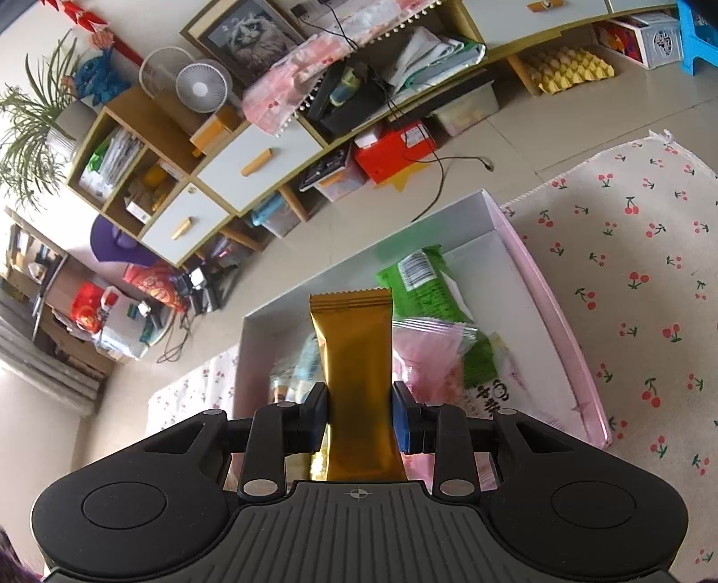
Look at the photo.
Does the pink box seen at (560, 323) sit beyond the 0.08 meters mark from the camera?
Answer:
yes
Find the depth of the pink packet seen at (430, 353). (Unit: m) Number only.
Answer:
0.159
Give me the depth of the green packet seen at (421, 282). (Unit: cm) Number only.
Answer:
21.4
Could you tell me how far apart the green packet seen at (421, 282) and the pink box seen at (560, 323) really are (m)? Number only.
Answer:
0.092
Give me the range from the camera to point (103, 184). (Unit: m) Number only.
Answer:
0.874
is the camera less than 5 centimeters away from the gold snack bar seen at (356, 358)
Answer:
no
